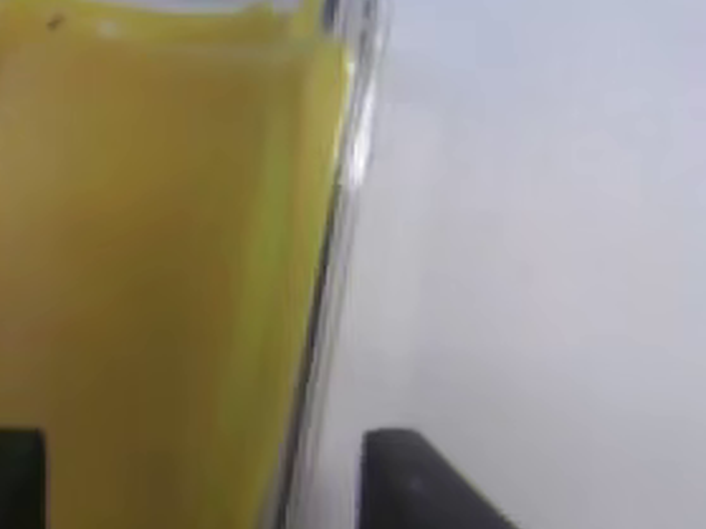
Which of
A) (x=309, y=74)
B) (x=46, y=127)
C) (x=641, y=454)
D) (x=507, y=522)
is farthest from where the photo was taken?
(x=641, y=454)

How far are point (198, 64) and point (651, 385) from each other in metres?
0.09

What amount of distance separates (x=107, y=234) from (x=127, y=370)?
18 millimetres

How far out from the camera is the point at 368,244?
0.20 m

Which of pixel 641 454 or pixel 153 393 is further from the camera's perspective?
pixel 641 454

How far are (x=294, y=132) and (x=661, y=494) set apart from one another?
89 mm

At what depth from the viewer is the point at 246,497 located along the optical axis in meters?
0.15

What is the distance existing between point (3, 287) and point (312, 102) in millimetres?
52

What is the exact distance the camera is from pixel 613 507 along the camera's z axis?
0.19 m

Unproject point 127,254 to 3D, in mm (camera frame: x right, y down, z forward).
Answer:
(-29, -1, 155)

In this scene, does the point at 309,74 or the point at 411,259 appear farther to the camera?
the point at 411,259

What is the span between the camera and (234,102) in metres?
0.15

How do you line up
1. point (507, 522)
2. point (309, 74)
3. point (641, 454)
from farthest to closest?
point (641, 454)
point (309, 74)
point (507, 522)

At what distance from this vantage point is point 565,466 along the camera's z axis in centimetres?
19.5

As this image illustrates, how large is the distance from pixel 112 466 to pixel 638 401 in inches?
3.27

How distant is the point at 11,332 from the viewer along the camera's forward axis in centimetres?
16.2

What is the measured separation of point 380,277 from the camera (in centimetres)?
19.8

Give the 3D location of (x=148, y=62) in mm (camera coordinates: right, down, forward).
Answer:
(-26, -26, 158)

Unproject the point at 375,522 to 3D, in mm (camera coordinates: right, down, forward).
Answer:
(2, 23, 109)

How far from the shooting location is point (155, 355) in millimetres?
151

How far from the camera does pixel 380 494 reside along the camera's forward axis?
0.10m

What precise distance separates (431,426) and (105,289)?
0.210 ft

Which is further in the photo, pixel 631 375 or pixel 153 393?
pixel 631 375
